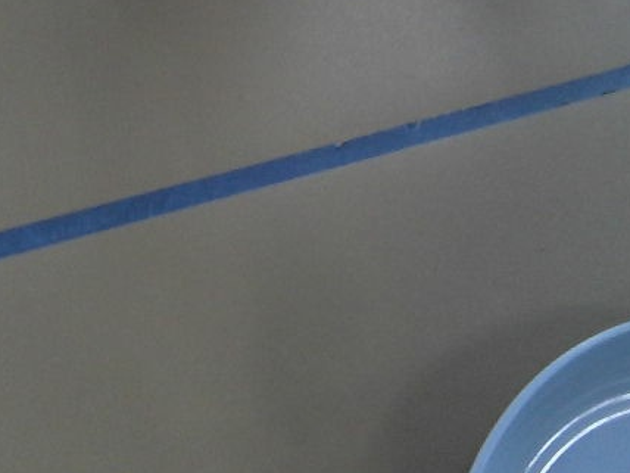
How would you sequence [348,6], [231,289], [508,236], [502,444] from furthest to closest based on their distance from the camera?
[348,6] → [508,236] → [231,289] → [502,444]

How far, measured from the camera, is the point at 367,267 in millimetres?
250

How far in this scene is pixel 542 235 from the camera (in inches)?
10.46

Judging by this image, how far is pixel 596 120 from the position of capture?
0.938 feet

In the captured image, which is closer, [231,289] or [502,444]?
[502,444]

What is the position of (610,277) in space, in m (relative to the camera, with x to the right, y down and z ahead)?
(0.111, 0.015, 0.265)

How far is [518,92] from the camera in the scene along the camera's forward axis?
0.28 metres

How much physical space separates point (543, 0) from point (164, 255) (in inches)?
7.77

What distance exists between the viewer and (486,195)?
26.7cm

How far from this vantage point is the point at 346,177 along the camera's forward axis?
0.853 feet

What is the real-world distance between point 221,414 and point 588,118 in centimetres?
18.7

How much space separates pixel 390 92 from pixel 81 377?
158mm

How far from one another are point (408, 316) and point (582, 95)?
4.84 inches

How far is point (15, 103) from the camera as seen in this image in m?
0.25

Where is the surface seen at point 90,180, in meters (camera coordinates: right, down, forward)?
(-0.081, -0.020, 0.243)

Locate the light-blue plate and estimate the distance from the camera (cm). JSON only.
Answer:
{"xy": [627, 456], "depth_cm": 23.7}

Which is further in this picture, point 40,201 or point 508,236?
point 508,236

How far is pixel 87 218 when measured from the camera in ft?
0.78
